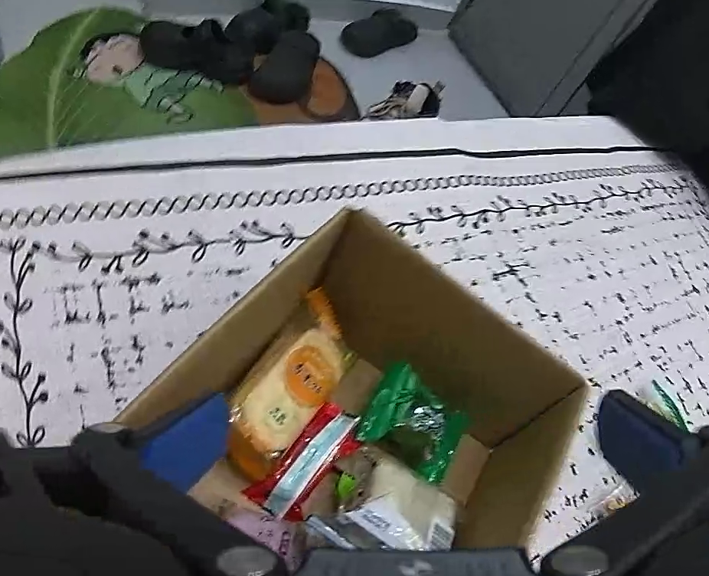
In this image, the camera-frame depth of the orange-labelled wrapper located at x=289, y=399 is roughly 271 millimetres.
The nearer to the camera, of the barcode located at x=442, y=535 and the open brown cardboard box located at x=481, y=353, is the barcode.
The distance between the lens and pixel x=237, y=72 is 1083 millimetres.
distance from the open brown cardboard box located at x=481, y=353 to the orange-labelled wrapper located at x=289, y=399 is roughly 98 millimetres
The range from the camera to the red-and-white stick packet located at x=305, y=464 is 267 millimetres.
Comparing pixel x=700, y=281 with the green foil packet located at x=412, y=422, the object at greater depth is pixel x=700, y=281.
